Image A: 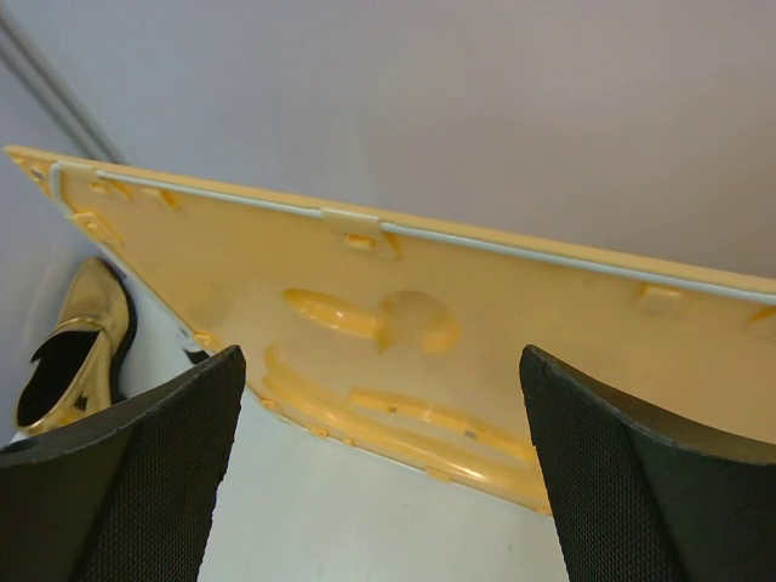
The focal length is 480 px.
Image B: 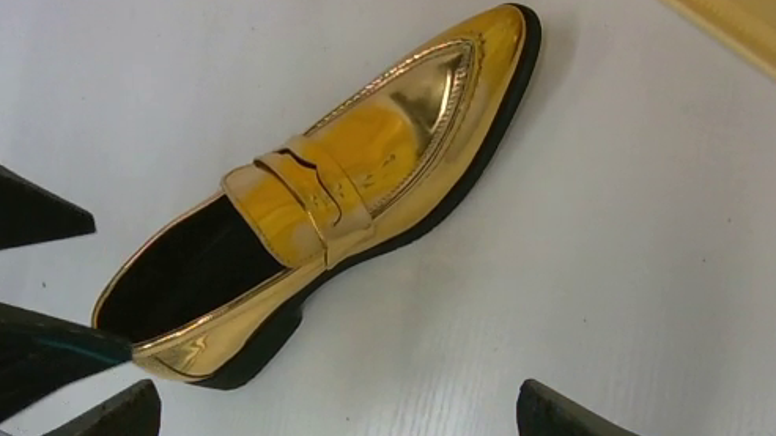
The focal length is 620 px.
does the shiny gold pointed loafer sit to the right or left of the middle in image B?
left
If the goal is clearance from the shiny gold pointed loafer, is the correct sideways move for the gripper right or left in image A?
right
